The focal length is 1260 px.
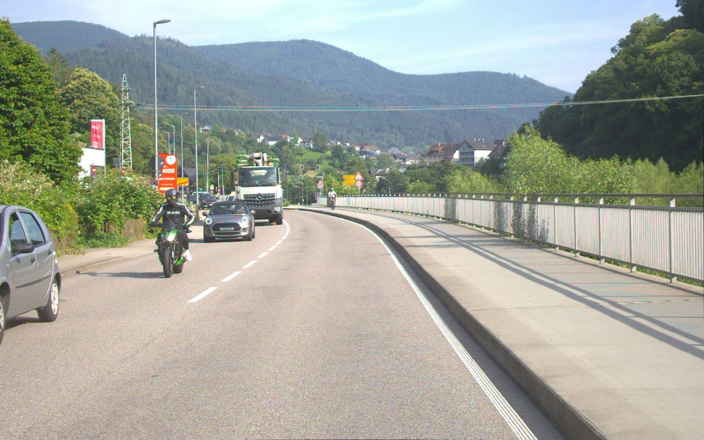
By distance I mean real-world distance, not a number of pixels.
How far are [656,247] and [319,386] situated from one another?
372 inches

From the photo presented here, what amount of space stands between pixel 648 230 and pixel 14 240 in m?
9.32

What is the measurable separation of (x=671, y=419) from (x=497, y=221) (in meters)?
32.5

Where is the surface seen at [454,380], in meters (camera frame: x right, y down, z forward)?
(0.86, 1.34, 10.28)

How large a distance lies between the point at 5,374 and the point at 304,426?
3648mm

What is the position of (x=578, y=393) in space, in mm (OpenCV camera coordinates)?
(1530, 1185, 8401)

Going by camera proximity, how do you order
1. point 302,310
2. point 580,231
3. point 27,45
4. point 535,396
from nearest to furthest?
point 535,396, point 302,310, point 580,231, point 27,45

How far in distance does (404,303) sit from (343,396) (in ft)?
25.8

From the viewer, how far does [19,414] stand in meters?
8.78

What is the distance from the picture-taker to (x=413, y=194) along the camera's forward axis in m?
72.3

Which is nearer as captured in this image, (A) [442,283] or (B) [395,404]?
(B) [395,404]

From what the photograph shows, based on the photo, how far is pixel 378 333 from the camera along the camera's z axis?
13793mm

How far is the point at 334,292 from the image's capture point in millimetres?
19297

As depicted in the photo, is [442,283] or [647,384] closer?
[647,384]

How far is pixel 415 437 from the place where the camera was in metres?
7.92

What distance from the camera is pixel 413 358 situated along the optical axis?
1181 cm

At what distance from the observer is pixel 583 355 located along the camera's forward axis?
33.5ft

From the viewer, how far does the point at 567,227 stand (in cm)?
2628

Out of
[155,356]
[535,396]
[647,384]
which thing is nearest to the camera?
[647,384]

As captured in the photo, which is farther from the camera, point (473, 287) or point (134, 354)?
point (473, 287)

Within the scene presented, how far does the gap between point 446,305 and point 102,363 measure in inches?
259

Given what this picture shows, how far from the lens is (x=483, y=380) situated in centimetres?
1019

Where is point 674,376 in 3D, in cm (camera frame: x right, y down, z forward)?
(233, 115, 903)
